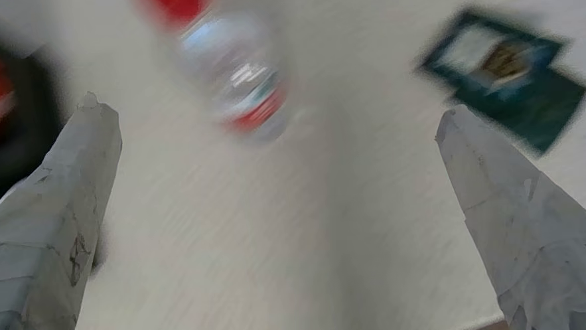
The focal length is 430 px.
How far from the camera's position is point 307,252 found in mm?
356

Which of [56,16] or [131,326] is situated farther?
[56,16]

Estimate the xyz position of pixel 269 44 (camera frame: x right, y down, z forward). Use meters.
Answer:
(-0.024, -0.113, 0.400)

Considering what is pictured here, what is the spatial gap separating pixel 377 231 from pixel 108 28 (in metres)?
0.335

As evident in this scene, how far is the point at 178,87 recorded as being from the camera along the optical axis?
0.402 metres

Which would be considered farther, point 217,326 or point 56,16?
point 56,16

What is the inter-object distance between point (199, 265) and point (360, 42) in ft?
0.794

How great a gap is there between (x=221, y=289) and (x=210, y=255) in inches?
1.17

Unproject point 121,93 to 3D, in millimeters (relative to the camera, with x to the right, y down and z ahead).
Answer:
(-172, -71, 409)

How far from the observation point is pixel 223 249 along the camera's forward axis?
0.365 meters

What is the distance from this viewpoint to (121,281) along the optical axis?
0.369m

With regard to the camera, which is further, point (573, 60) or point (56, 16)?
point (56, 16)

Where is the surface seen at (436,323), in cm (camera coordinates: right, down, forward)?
(10.4, 11.7, 33.4)

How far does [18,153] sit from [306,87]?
0.863ft

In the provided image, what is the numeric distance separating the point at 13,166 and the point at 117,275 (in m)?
0.141

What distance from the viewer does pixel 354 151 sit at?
0.369 metres

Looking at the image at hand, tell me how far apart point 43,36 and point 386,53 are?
362mm

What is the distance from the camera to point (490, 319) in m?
0.331

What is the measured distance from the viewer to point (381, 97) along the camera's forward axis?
37.6 centimetres

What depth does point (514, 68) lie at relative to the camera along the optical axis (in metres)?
0.351

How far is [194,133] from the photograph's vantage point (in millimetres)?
390
